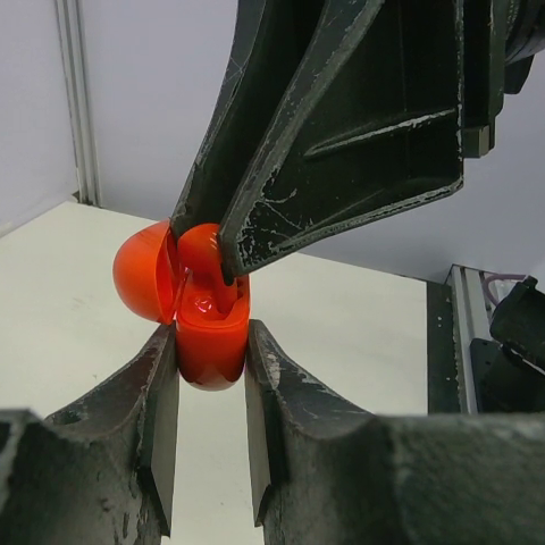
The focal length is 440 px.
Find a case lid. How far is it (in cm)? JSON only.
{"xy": [142, 273], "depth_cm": 11.7}
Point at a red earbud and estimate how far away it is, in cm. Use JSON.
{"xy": [215, 303], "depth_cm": 12.1}
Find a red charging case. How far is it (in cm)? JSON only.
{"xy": [212, 361], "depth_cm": 11.8}
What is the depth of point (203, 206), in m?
0.134
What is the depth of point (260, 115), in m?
0.138
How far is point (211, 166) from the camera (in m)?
0.133
